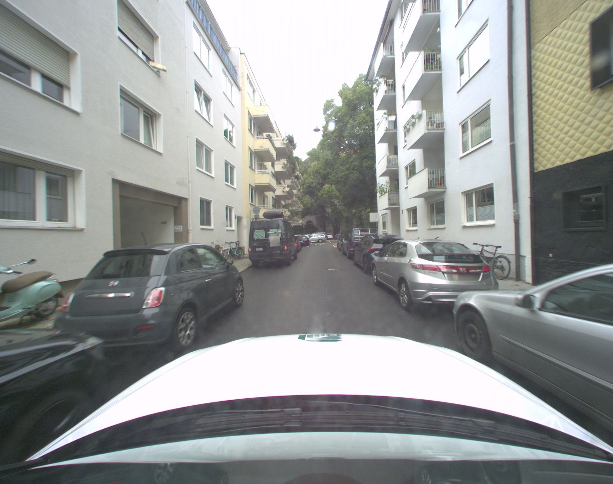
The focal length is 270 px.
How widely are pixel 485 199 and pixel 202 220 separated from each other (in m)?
13.2

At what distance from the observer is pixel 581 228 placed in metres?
5.53

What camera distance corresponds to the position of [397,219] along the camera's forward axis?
20486 millimetres

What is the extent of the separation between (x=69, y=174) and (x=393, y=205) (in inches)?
655

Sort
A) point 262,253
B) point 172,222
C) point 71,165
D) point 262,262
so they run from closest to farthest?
point 71,165 < point 172,222 < point 262,253 < point 262,262

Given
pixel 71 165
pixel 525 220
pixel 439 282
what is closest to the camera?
pixel 439 282

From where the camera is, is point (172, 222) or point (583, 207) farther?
point (172, 222)

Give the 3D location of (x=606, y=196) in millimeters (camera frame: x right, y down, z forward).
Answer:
(5946, -888, 5014)

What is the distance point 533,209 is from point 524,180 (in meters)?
0.96

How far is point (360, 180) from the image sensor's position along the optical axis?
33925 mm

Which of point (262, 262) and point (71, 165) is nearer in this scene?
point (71, 165)

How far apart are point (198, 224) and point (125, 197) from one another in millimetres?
4130

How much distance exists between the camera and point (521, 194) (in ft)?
23.7

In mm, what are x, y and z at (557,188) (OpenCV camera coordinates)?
(6002, -1273, 6090)

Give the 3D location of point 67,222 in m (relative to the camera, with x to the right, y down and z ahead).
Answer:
(-5.87, -0.47, 6.76)

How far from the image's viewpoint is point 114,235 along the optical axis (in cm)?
774

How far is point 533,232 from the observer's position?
674 cm

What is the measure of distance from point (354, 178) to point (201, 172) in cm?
1881

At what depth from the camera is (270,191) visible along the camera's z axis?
25301 mm

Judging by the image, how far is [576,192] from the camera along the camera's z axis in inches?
232

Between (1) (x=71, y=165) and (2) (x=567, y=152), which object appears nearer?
(2) (x=567, y=152)

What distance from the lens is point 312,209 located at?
186 feet

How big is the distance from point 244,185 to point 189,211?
26.8 feet
